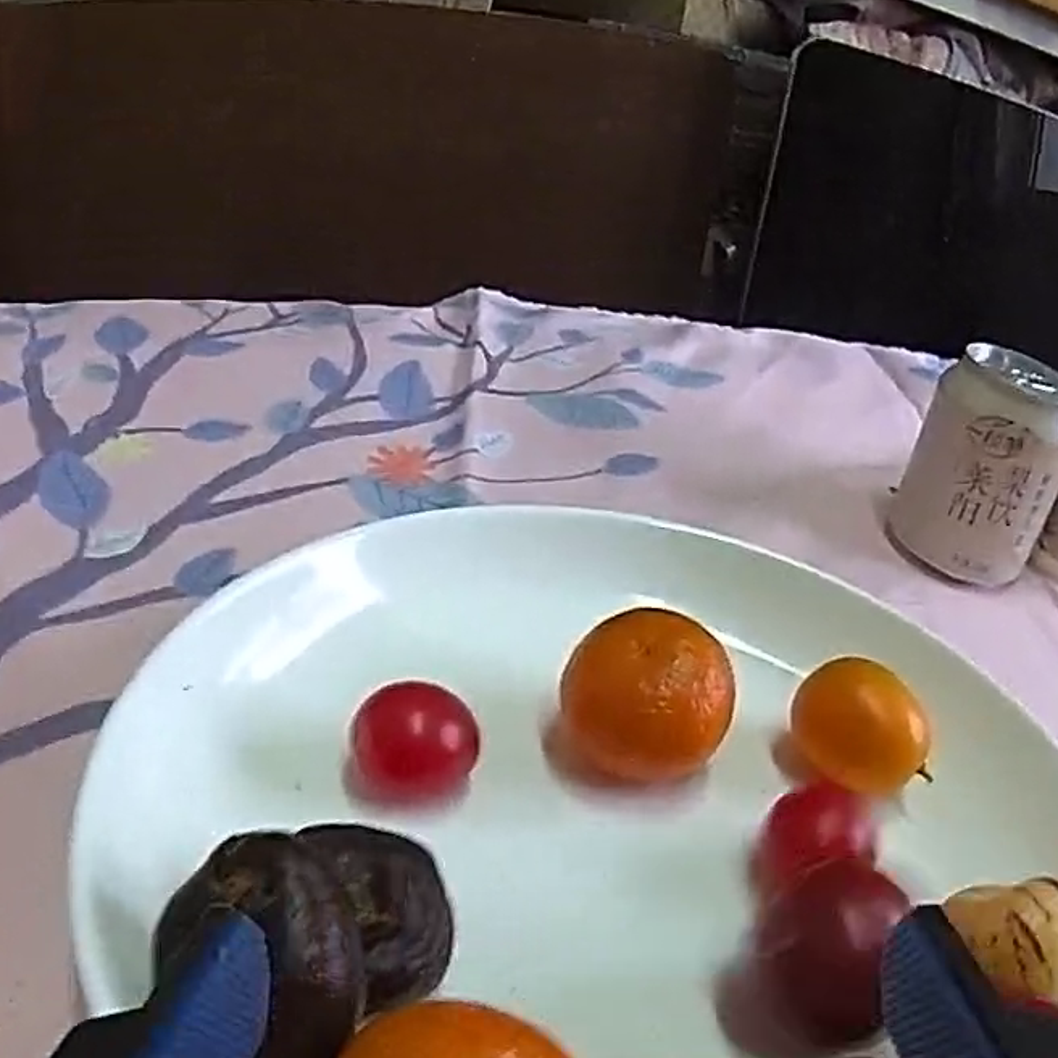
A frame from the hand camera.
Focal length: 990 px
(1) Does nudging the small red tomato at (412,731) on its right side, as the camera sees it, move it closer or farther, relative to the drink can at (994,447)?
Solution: farther
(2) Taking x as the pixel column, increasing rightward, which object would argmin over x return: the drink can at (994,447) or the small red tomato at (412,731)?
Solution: the small red tomato
